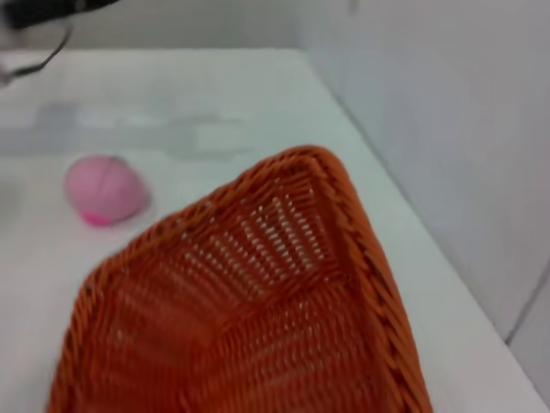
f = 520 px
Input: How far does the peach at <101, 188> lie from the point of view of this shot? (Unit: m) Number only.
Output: 0.484
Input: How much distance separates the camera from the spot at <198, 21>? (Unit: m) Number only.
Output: 0.905
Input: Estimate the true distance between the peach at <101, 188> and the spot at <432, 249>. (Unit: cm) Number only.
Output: 32.0
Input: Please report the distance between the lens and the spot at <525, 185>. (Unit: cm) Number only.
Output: 36.8
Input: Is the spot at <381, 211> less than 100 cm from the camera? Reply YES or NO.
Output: YES
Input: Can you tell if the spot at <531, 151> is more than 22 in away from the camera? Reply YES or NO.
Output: NO
